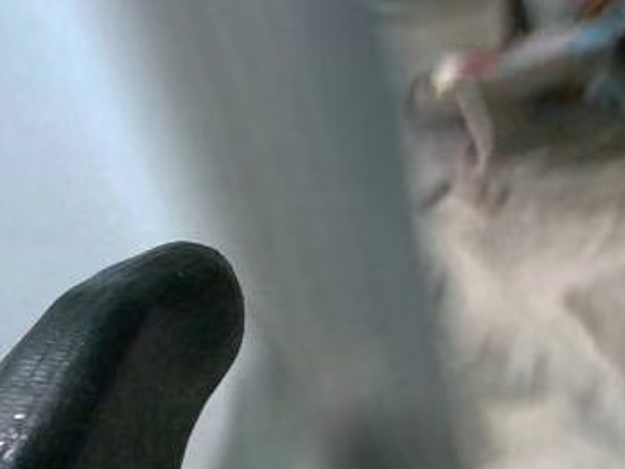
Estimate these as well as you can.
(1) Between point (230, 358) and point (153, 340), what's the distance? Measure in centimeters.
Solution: Close to 3.0 cm.
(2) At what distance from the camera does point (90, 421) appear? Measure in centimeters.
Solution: Depth: 6.5 cm.
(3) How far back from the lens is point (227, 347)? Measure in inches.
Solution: I'd say 4.1 in.
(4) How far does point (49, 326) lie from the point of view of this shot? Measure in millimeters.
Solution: Depth: 73 mm.
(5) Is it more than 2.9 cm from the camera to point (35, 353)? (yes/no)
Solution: Yes.
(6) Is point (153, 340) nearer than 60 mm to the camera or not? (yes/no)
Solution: No.
